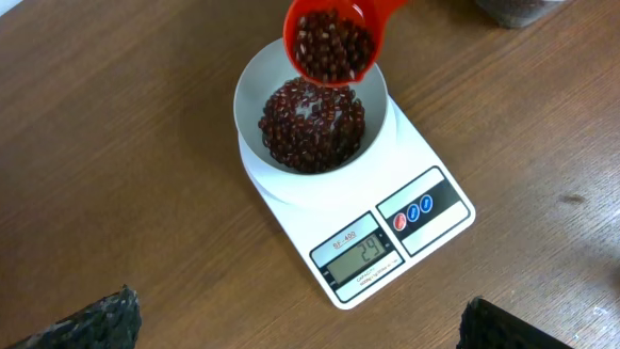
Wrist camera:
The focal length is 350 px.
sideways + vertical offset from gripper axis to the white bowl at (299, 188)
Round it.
0.01 meters left, 0.06 meters down.
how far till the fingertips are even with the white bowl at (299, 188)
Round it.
Roughly 0.20 meters.
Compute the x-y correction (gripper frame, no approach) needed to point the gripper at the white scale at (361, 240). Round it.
0.05 meters right, 0.10 meters down.
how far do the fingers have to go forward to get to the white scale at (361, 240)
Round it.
Roughly 0.19 meters.
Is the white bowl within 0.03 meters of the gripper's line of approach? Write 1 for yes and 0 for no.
0
